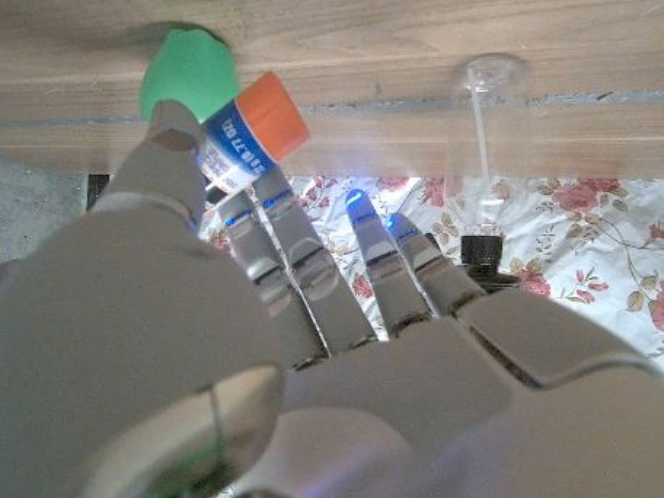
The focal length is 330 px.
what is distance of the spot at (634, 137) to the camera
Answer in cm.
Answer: 34.2 cm.
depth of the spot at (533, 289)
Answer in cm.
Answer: 48.3 cm.
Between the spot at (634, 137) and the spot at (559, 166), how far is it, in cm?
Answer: 10.9 cm.
